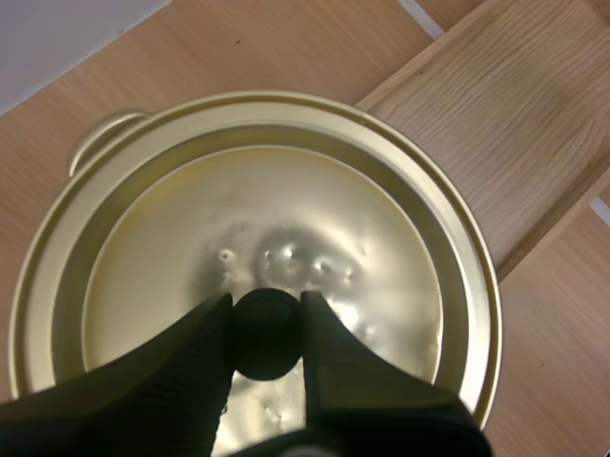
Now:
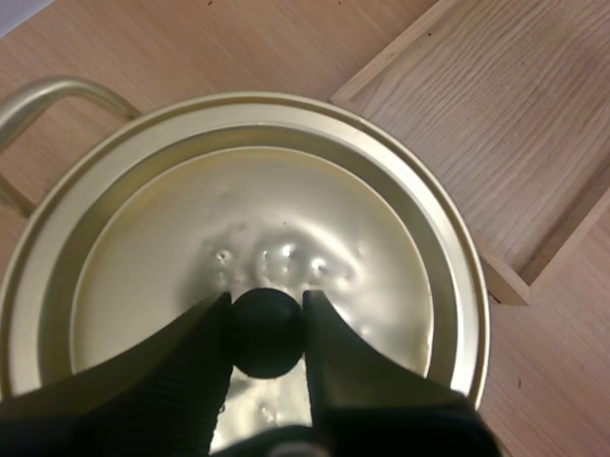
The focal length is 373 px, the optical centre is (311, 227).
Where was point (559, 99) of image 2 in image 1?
[533, 131]
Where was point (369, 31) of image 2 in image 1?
[370, 68]
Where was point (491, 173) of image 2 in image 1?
[468, 192]
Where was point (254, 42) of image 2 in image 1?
[273, 74]
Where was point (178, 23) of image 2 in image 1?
[212, 57]
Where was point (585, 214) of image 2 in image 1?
[547, 231]
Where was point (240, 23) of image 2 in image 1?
[262, 58]
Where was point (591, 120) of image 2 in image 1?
[561, 150]
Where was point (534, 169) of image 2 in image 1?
[506, 191]
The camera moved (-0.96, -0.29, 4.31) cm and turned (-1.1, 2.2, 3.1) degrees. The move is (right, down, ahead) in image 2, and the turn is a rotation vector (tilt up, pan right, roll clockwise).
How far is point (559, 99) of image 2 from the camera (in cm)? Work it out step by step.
Same point in image 1: (533, 131)
Lens distortion: small
With the camera's turn undone = (533, 131) rotated by (1.1, -2.2, -3.1) degrees = (510, 114)
Shift in x = 510 − 559 = -49 px
Pixels from centre = 510 − 311 = 199 px
Depth = (focal length × move right − pixels from centre × move ahead) ÷ shift = (373 × (-0.96) − 199 × 4.31) ÷ (-49) = (-358.08 − 857.69) ÷ (-49) = -1215.77 ÷ (-49) = 24.8 cm
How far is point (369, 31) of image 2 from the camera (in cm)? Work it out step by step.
Same point in image 1: (370, 68)
Lens distortion: small
With the camera's turn undone = (370, 68) rotated by (1.1, -2.2, -3.1) degrees = (347, 58)
Shift in y = 58 − 31 = 27 px
Pixels from centre = 58 − 227 = -169 px
Depth = (focal length × move down − pixels from centre × move ahead) ÷ shift = (373 × (-0.29) − (-169) × 4.31) ÷ 27 = (-108.17 − (-728.39)) ÷ 27 = 620.22 ÷ 27 = 23.0 cm
